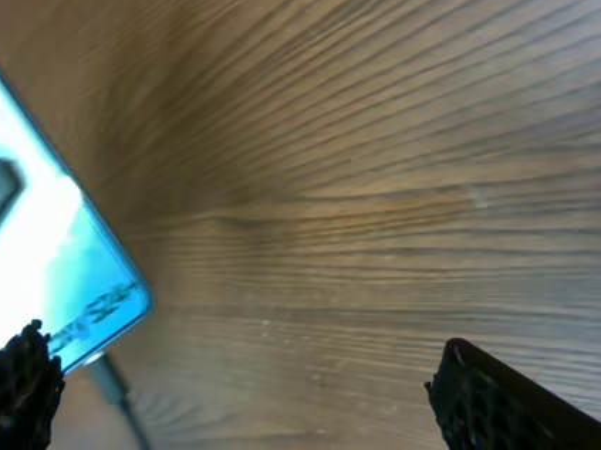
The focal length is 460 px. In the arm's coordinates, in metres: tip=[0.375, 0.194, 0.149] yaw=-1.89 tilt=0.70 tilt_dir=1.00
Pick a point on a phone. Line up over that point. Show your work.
Phone: at (4, 236)
Spot straight below the gripper: (473, 198)
Error right in the picture ≈ -0.153 m
Error up in the picture ≈ -0.014 m
Picture right, in the arm's axes = (cos(yaw), sin(yaw)) = (cos(-1.89), sin(-1.89)) = (-0.314, -0.949)
Picture up, in the arm's axes = (-sin(yaw), cos(yaw)) = (0.949, -0.314)
Move = error right × picture right + error up × picture up = -0.153 × (-0.314, -0.949) + (-0.014) × (0.949, -0.314) = (0.035, 0.150) m
Goal = tip + move = (0.375, 0.194) + (0.035, 0.150) = (0.410, 0.344) m
Distance to move = √(0.035² + 0.150²) = 0.154 m
Lined up before the move (within 0.02 m)? 0.154 ≥ 0.02, so no
